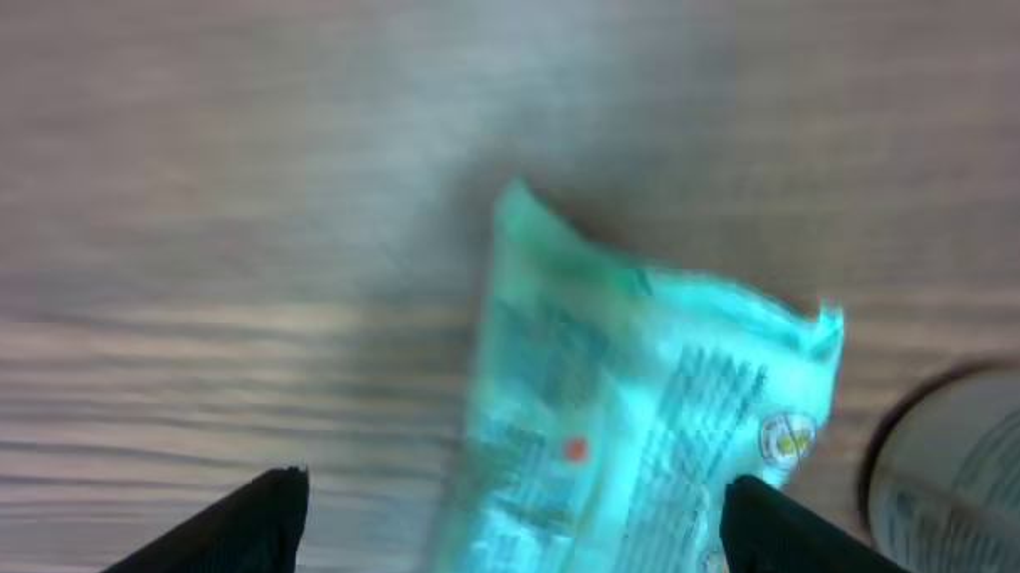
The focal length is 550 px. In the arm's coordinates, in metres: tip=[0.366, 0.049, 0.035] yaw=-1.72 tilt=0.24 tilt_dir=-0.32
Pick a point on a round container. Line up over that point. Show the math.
Round container: at (978, 489)
Going straight down, the gripper lands at: (509, 407)
Gap right in the image ≈ 0.096 m
Gap up in the image ≈ -0.007 m
Image right, in the arm's axes = (cos(yaw), sin(yaw)) = (cos(-1.72), sin(-1.72)) = (-0.149, -0.989)
Image up, in the arm's axes = (-sin(yaw), cos(yaw)) = (0.989, -0.149)
Move = gap right × image right + gap up × image up = 0.096 × (-0.149, -0.989) + (-0.007) × (0.989, -0.149) = (-0.021, -0.094) m
Goal = tip + move = (0.366, 0.049) + (-0.021, -0.094) = (0.345, -0.045) m
Distance to move = √((-0.021)² + (-0.094)²) = 0.096 m
Lined up to begin with (within 0.02 m)? 0.096 ≥ 0.02, so no
